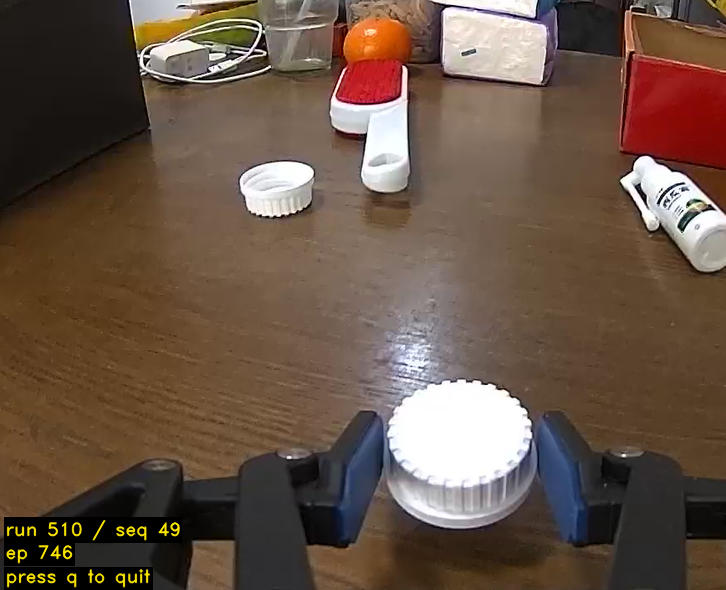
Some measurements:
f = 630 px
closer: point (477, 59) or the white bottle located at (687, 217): white bottle located at (687, 217)
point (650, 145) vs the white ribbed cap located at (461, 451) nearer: white ribbed cap located at (461, 451)
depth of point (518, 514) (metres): 0.174
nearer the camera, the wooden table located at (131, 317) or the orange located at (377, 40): wooden table
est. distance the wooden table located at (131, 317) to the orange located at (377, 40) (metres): 0.389
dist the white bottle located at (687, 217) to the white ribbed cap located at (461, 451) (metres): 0.202
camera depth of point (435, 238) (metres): 0.310
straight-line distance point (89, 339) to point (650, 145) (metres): 0.362
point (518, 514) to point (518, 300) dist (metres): 0.112
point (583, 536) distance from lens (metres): 0.095
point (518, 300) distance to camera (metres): 0.263
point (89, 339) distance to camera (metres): 0.258
